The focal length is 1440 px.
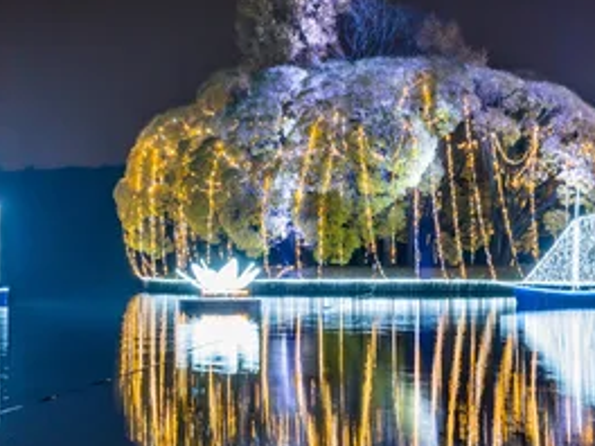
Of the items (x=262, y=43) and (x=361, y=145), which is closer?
(x=361, y=145)

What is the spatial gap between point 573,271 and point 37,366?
15.1 meters

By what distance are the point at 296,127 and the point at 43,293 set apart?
8302 millimetres

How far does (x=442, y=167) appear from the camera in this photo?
4155 centimetres

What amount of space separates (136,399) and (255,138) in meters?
26.7

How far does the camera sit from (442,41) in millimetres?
46359

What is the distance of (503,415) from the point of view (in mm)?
13237

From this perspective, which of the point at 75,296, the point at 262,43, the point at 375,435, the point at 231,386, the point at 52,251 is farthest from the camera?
the point at 52,251

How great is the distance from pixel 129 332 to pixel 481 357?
7.71 meters

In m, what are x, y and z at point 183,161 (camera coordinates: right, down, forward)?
(-3.33, -1.83, 42.75)

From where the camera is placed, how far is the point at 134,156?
43869 mm

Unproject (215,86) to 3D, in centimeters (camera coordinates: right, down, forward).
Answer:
(-242, -404, 4293)

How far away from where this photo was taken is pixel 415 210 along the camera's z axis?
134 ft

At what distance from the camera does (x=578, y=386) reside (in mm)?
15570

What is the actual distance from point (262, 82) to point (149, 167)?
4.30 metres

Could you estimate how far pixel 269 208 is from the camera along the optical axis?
4093cm

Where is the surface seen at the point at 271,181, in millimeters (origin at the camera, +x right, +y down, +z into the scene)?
(-725, -1182, 40918)

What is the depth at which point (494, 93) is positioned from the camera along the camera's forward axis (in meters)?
42.1

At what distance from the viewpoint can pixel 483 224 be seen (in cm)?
4177

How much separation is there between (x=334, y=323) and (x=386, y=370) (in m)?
8.88

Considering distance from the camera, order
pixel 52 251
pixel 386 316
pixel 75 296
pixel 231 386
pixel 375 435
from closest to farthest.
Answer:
1. pixel 375 435
2. pixel 231 386
3. pixel 386 316
4. pixel 75 296
5. pixel 52 251

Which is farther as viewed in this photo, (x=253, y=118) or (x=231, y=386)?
(x=253, y=118)

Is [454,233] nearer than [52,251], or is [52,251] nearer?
[454,233]
